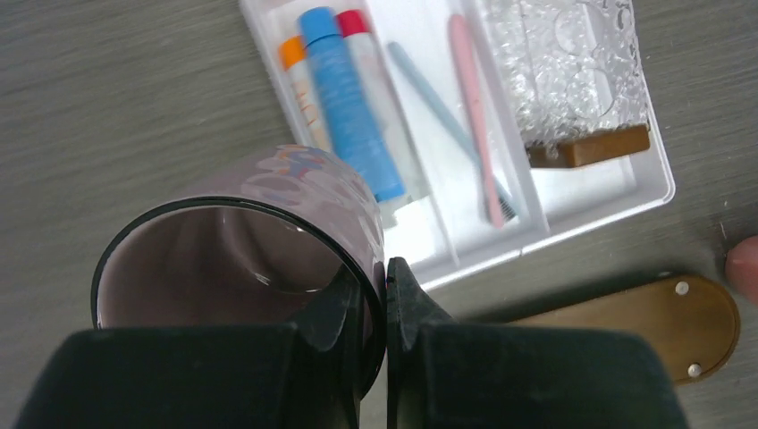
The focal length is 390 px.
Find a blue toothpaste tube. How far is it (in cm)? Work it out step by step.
Location: (351, 122)
Edges: (324, 115), (366, 98)
Size in the image = sqrt((366 - 324)**2 + (115 - 98)**2) = 45 px
Physical size ~ 3.3 cm
Distance = focal length * physical size / size in the image = 390 * 3.3 / 45 = 28.6 cm
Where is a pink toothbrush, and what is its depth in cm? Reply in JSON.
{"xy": [461, 44], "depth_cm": 31.6}
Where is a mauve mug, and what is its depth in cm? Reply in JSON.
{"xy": [230, 255], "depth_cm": 15.9}
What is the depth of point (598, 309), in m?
0.33
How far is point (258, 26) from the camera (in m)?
0.31
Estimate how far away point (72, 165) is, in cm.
33.3
